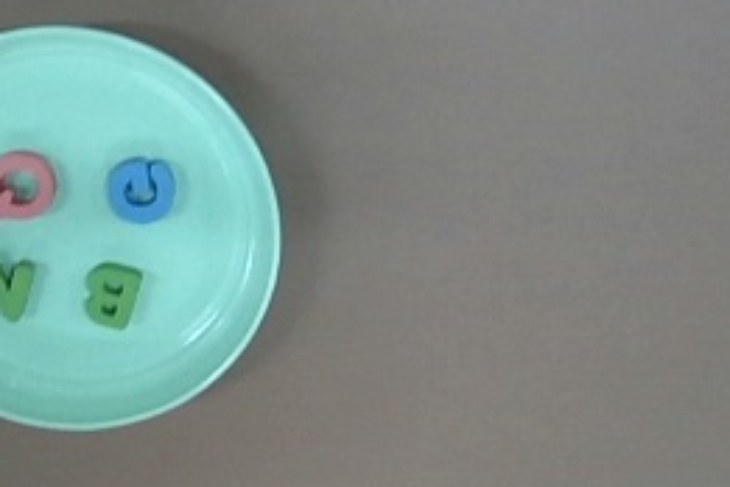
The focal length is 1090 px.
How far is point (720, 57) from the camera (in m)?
0.501
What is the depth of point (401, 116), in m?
0.510
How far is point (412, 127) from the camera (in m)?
0.512
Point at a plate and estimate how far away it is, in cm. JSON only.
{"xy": [65, 216], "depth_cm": 52.2}
